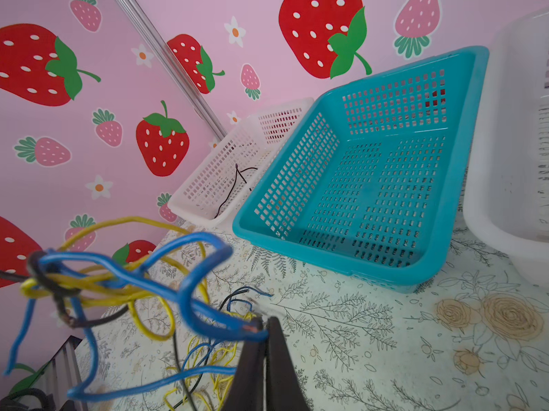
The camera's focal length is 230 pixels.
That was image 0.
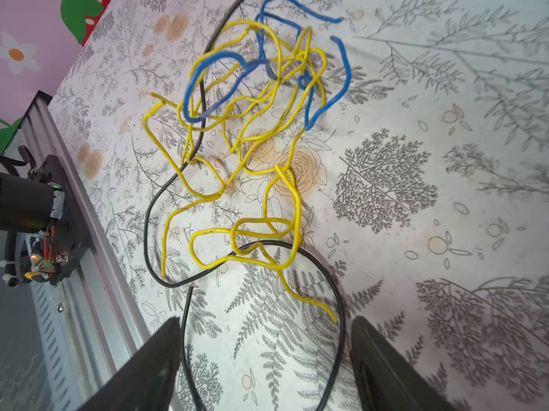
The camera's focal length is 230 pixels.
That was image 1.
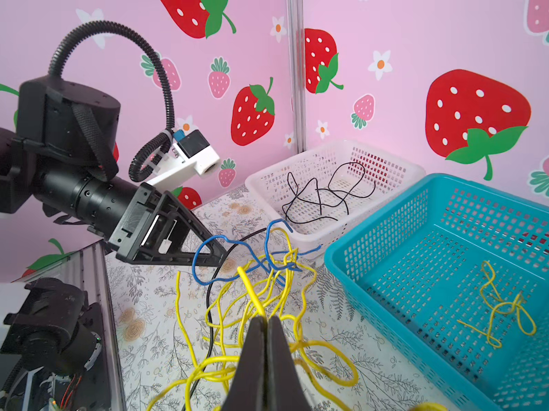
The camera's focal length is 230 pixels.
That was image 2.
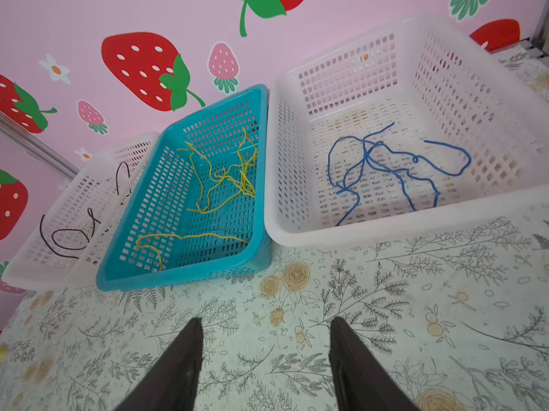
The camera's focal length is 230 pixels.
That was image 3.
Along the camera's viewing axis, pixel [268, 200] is 27 centimetres out.
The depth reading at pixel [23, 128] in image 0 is 50 centimetres.
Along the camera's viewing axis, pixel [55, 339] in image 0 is 57 centimetres out.
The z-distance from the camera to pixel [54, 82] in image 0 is 54 centimetres.
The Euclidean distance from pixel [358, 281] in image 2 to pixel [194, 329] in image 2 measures 31 centimetres.
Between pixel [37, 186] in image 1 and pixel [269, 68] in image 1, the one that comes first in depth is pixel [269, 68] in image 1.
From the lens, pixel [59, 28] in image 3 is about 44 centimetres away.
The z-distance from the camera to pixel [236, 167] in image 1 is 20 centimetres.
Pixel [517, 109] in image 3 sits 21 centimetres from the camera.
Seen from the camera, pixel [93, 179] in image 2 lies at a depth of 23 centimetres.
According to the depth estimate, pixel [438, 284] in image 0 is 26 centimetres from the camera.
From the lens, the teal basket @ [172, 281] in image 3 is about 26 centimetres away.
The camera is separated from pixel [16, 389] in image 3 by 41 centimetres.
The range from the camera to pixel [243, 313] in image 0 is 37 centimetres.
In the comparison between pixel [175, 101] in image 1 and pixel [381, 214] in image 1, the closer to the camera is pixel [381, 214] in image 1.
